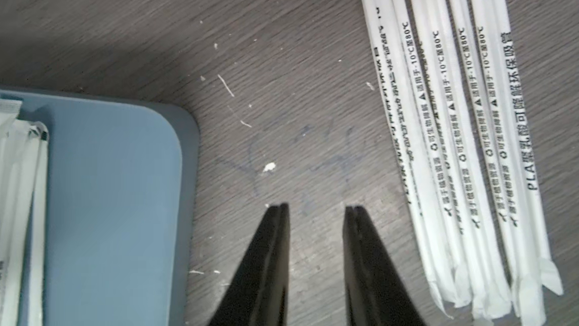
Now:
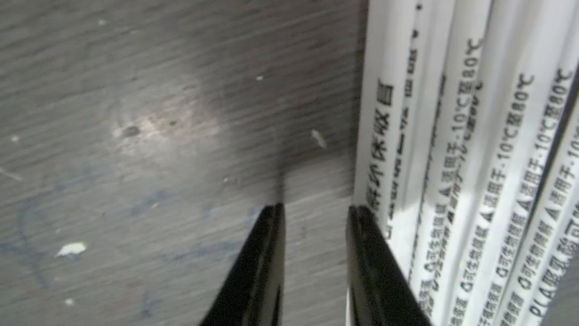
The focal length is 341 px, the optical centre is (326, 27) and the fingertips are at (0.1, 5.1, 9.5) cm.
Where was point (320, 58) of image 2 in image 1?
[361, 47]
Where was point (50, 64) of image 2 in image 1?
[264, 69]
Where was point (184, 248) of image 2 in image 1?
[319, 161]
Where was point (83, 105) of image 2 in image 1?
[275, 85]
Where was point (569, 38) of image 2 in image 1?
[452, 14]
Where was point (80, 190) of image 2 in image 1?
[273, 129]
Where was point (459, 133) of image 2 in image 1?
[416, 64]
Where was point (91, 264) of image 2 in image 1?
[277, 177]
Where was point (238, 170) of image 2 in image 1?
[338, 109]
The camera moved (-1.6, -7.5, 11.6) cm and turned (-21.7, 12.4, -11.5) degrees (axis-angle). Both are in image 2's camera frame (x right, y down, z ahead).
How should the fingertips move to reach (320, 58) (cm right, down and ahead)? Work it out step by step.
Match in image 1: (361, 47)
Lens distortion: small
Corrected for the turn = (361, 47) rotated by (21.7, -12.4, 11.5) degrees = (295, -86)
Disparity in y = -86 - 58 = -144 px
Pixels from centre = -86 - 27 = -113 px
Depth = (focal length * move down - pixels from centre * move ahead) / disparity = (341 * (-7.5) - (-113) * 11.6) / (-144) = (-2557.5 - (-1310.8)) / (-144) = -1246.7 / (-144) = 8.7 cm
Right of the camera = (x - centre x) * depth / focal length = (320 - 326) * 8.7 / 341 = -0.2 cm
Down from the camera = (y - centre y) * depth / focal length = (58 - 27) * 8.7 / 341 = 0.8 cm
Offset = (right, down, depth) - fingertips = (-0.2, 0.8, 8.7) - (0.1, 5.1, 9.5) = (-0.3, -4.3, -0.8) cm
Would closing now pinch that exact spot? no
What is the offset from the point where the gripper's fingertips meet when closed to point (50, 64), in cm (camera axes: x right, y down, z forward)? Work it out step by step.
Match in image 1: (264, 69)
Lens distortion: small
Corrected for the turn = (264, 69) rotated by (21.7, -12.4, 11.5) degrees = (185, -87)
Disparity in y = -87 - 64 = -151 px
Pixels from centre = -87 - 27 = -114 px
Depth = (focal length * move down - pixels from centre * move ahead) / disparity = (341 * (-7.5) - (-114) * 11.6) / (-151) = (-2557.5 - (-1322.4)) / (-151) = -1235.1 / (-151) = 8.2 cm
Right of the camera = (x - centre x) * depth / focal length = (50 - 326) * 8.2 / 341 = -6.6 cm
Down from the camera = (y - centre y) * depth / focal length = (64 - 27) * 8.2 / 341 = 0.9 cm
Offset = (right, down, depth) - fingertips = (-6.6, 0.9, 8.2) - (0.1, 5.1, 9.5) = (-6.7, -4.2, -1.3) cm
Would closing now pinch that exact spot? no
